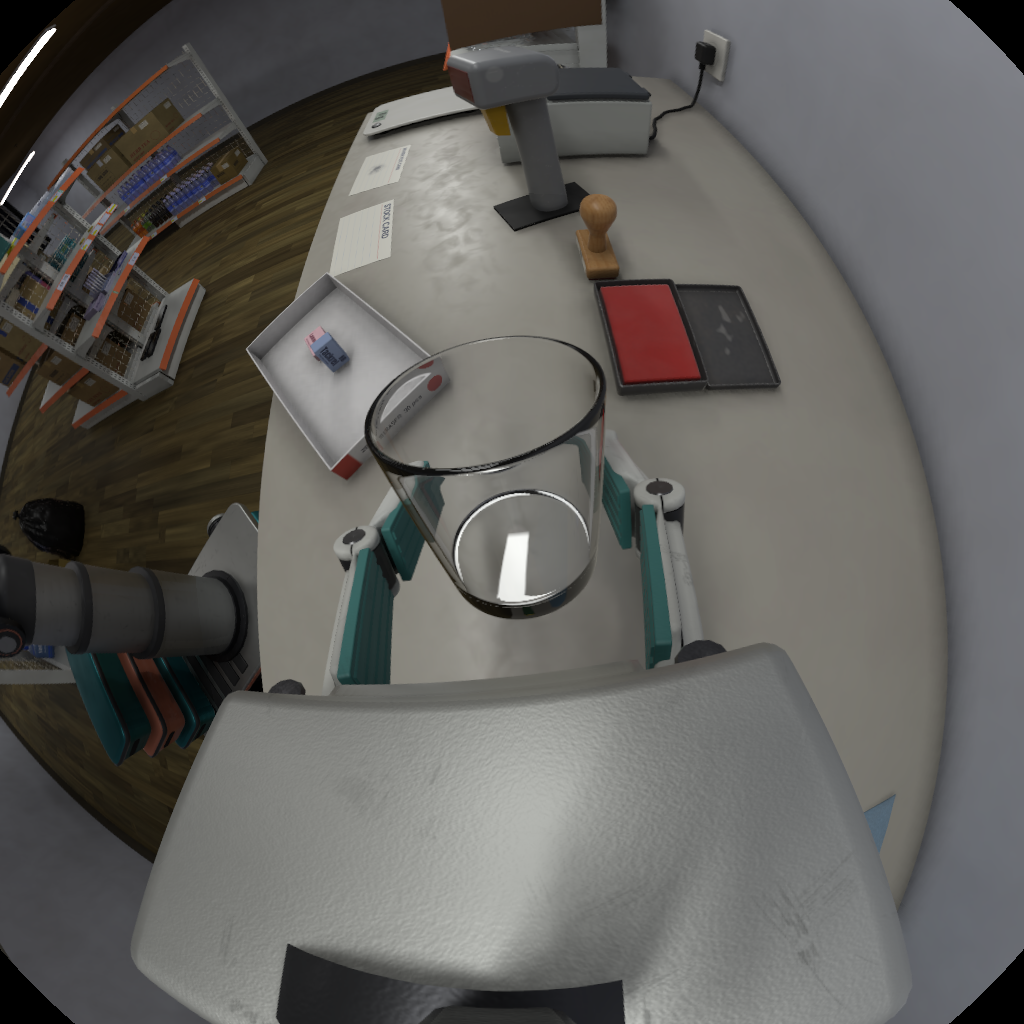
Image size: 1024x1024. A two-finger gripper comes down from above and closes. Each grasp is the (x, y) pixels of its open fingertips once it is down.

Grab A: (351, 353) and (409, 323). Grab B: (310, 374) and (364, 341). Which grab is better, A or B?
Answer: B

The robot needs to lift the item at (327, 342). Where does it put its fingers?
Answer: [[312, 384], [362, 337]]

